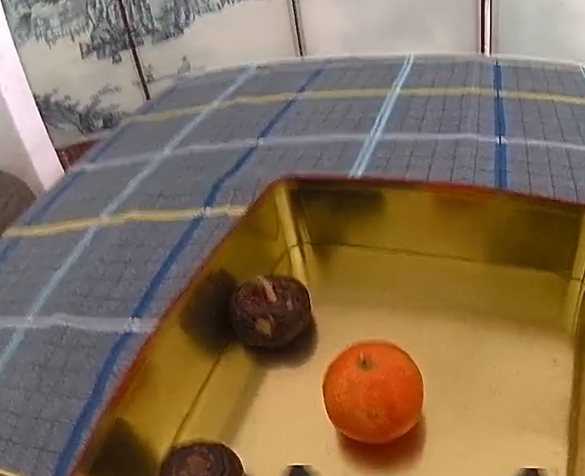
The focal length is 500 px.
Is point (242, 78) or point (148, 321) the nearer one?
point (148, 321)

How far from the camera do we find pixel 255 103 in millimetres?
532

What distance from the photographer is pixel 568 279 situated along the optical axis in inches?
9.10

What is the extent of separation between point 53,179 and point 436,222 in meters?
1.799

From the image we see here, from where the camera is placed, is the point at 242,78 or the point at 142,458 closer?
the point at 142,458

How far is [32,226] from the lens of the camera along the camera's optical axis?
44.0 centimetres

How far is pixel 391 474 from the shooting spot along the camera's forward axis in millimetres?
175

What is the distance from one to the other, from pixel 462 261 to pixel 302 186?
0.096m

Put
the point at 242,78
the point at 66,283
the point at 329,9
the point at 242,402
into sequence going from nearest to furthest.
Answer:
the point at 242,402 → the point at 66,283 → the point at 242,78 → the point at 329,9

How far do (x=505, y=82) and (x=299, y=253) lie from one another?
0.331 m

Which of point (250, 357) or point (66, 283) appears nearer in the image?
point (250, 357)

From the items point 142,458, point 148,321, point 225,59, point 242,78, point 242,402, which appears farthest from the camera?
point 225,59

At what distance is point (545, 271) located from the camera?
238mm

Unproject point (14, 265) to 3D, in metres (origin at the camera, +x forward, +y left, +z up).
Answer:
(0.390, 0.246, -0.009)

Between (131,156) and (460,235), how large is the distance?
36.7 cm

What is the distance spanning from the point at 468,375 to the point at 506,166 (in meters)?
0.194

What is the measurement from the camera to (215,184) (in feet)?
1.301

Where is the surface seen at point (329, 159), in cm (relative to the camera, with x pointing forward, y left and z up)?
(39.0, -2.7, 6.2)

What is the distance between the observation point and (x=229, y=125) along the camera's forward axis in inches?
19.51

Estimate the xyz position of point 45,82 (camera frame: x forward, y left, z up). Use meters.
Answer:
(1.494, 0.854, 0.556)

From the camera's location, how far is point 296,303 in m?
0.236

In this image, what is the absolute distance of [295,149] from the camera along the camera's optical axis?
0.418 meters

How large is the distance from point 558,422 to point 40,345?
30.3 centimetres
